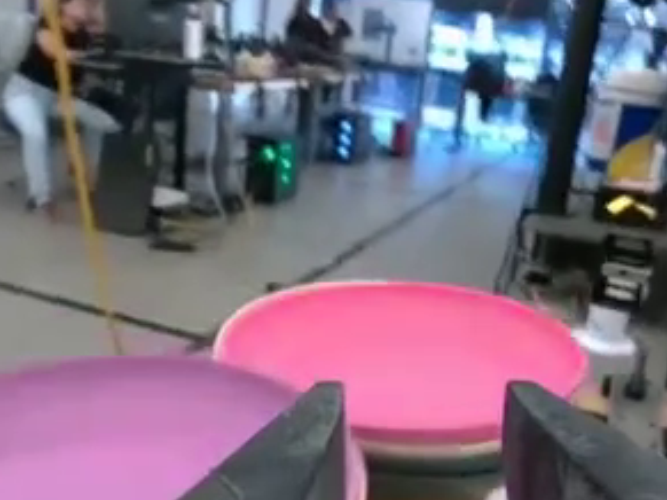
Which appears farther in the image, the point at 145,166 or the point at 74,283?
the point at 145,166

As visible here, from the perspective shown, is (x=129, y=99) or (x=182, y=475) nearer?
(x=182, y=475)

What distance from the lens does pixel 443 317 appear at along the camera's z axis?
461 mm

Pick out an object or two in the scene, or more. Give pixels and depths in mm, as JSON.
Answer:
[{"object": "purple plate", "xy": [10, 478], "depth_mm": 306}]

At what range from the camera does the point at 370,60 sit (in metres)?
5.687

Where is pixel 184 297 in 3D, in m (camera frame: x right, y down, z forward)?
(-0.648, 0.209, 3.261)

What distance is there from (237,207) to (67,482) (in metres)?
4.371

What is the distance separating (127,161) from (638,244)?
3726 millimetres

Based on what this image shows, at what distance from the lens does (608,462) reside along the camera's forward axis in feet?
0.246

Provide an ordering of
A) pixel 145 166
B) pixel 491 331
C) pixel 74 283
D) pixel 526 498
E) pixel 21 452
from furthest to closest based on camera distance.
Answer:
pixel 145 166, pixel 74 283, pixel 491 331, pixel 21 452, pixel 526 498

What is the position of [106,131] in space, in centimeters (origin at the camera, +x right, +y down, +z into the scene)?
(-121.5, -62.8, 406.7)

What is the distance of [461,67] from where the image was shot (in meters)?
5.644

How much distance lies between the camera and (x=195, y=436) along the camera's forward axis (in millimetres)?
332

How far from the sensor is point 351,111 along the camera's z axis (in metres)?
5.741

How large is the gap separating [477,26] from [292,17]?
1384 millimetres

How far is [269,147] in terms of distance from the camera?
15.871 feet

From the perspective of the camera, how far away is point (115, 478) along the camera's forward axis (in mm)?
317

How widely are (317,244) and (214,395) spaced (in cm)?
385.3
